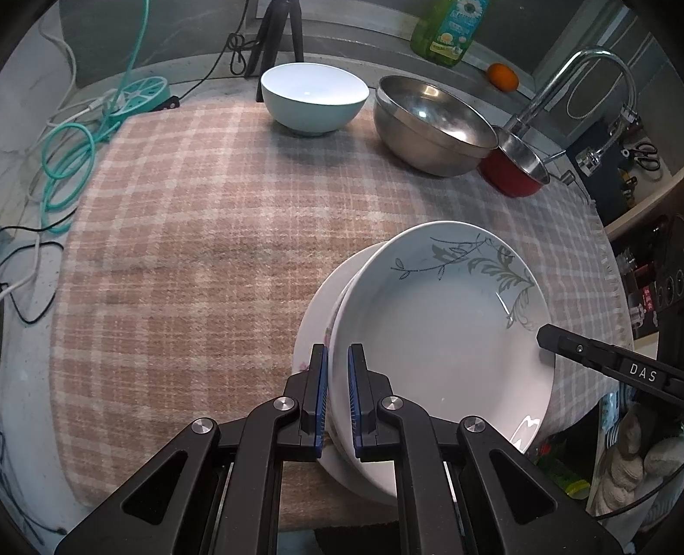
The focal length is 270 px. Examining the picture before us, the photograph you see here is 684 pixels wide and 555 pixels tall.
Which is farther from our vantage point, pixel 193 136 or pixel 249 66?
pixel 249 66

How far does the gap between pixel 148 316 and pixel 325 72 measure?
11.90 inches

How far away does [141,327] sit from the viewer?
0.511 feet

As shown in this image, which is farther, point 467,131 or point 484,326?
point 467,131

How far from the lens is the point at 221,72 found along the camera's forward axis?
31.4 centimetres

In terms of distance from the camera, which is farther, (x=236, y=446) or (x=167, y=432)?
(x=167, y=432)

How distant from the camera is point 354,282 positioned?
5.13 inches

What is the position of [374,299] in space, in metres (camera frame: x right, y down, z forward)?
(0.018, 0.012, 0.149)

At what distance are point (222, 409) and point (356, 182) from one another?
0.737 feet

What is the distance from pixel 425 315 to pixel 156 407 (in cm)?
19.8

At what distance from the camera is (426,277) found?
0.555 feet

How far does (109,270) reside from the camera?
0.524 feet

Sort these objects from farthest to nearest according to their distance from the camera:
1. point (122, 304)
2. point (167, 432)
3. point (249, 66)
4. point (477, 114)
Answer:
point (249, 66), point (477, 114), point (122, 304), point (167, 432)

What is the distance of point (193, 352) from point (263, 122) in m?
0.25

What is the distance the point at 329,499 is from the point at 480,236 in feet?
0.71

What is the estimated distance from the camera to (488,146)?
0.23 metres

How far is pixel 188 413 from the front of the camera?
14.5 centimetres

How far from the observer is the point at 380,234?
0.23 metres

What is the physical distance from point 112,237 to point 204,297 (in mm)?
112

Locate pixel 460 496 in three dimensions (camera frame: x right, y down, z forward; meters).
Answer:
(0.034, 0.062, 0.051)

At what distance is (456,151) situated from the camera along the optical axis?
0.21 meters

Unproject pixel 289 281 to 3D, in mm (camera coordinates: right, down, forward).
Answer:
(-39, 3, 196)

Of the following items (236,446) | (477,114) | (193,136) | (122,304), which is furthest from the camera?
(477,114)
